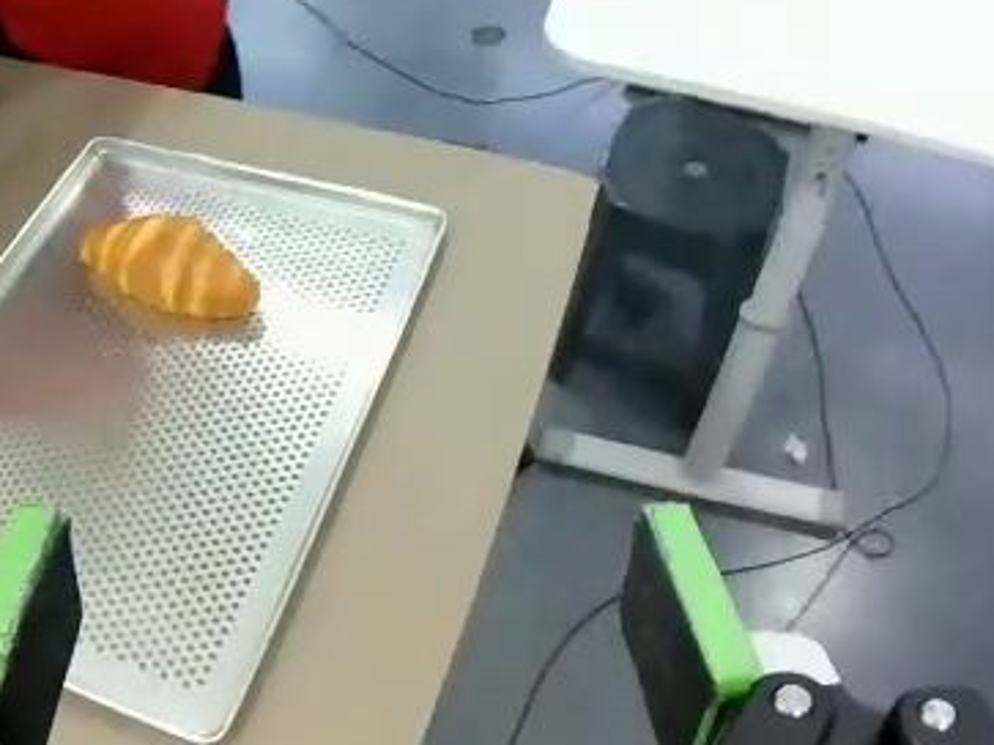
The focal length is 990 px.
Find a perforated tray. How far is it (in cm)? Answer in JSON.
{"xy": [130, 497], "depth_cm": 59.0}
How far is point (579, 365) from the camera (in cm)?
166.7
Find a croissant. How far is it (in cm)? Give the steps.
Position in the image: (168, 267)
Opposite edges: (166, 319), (173, 215)
Span in pixels = √((173 − 166)² + (319 − 215)²) = 104 px
Physical span ≈ 7.2 cm
Depth = focal length × physical span / span in pixels = 990 × 7.2 / 104 = 68.5 cm
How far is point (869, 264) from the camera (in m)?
1.762
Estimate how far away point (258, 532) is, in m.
0.570
